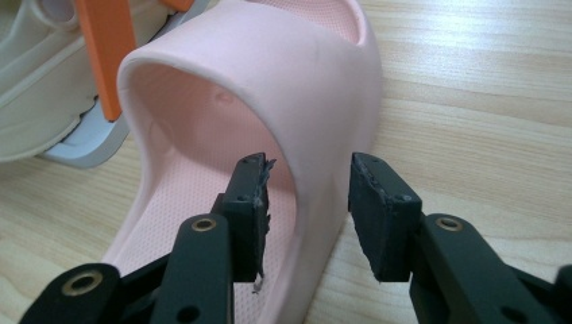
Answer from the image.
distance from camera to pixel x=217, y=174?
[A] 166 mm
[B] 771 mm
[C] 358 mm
[A]
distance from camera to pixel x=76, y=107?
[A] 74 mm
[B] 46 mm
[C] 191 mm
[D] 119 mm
[C]
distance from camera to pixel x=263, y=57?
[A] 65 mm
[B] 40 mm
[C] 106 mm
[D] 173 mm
[C]
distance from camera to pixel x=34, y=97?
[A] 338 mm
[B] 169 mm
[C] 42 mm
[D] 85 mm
[B]
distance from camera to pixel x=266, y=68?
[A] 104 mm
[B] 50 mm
[A]
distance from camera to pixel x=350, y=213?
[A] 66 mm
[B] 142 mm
[B]
